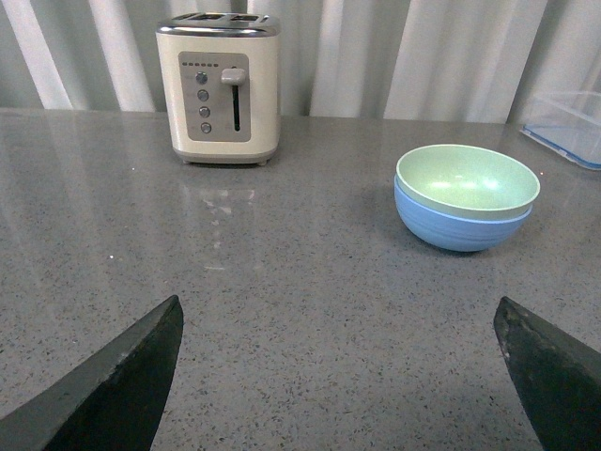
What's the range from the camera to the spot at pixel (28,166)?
About 52.1 cm.

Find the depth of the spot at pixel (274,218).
About 42.0 cm.

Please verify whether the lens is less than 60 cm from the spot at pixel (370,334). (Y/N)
Y.

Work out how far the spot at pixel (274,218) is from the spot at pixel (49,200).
About 27.1 cm.

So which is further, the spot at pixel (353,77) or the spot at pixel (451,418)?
The spot at pixel (353,77).

